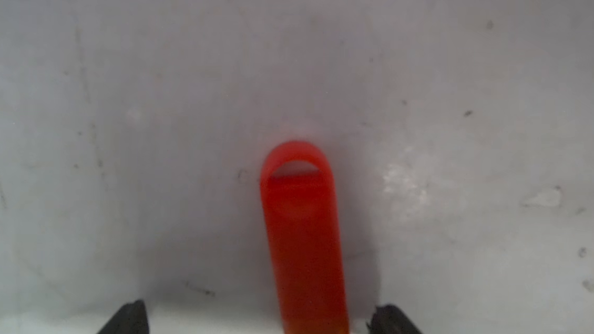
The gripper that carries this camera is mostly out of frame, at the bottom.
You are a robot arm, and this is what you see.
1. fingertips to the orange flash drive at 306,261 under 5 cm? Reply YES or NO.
YES
